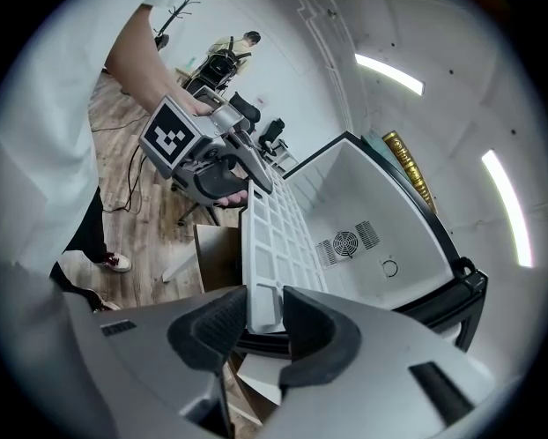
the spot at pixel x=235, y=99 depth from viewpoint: 0.871 m.
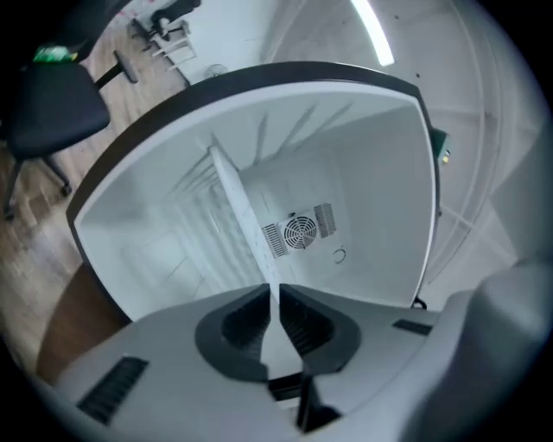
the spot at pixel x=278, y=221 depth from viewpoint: 0.295 m.
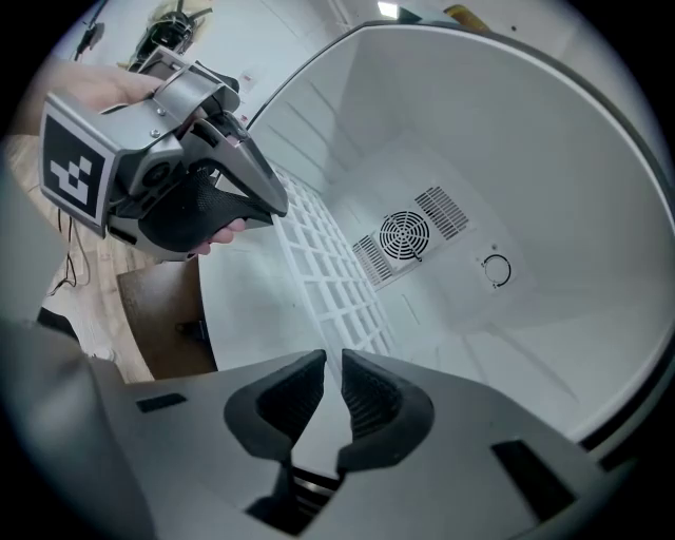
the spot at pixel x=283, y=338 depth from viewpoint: 0.262 m.
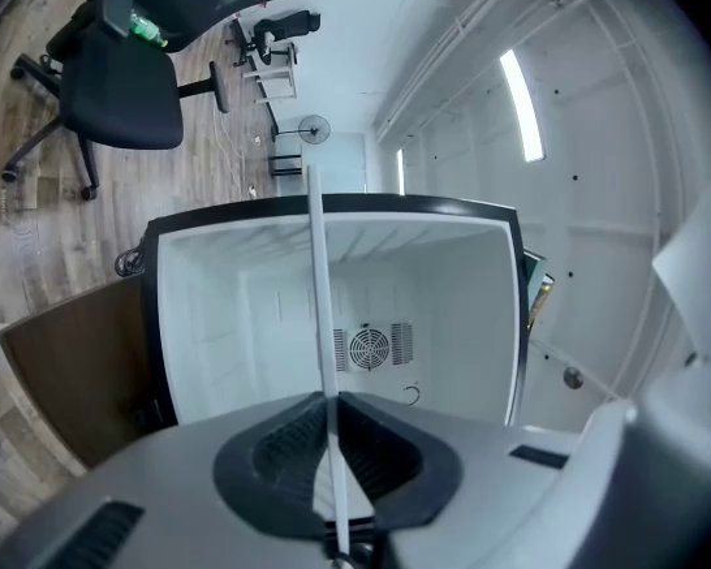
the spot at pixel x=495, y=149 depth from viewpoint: 2.409 m.
